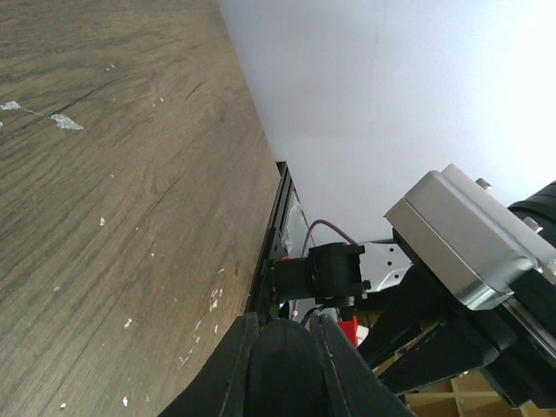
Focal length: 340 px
the surface at (46, 329) or the surface at (486, 29) nearer to camera
Tell me briefly.
Answer: The surface at (46, 329) is in front.
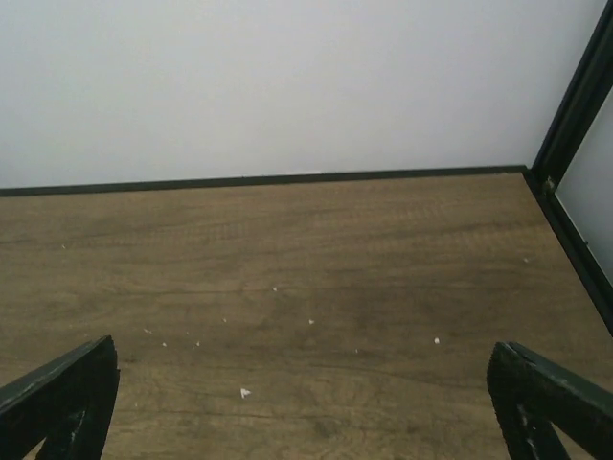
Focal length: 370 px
the surface at (397, 377) or the surface at (525, 128) nearer to camera
Tell me briefly.
Answer: The surface at (397, 377) is in front.
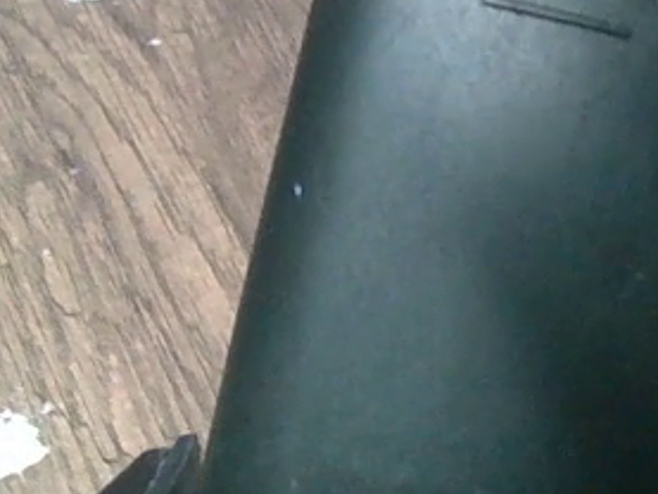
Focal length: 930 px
the surface at (295, 243) or the surface at (193, 141) nearer to camera
Tell me briefly.
Answer: The surface at (295, 243) is in front.
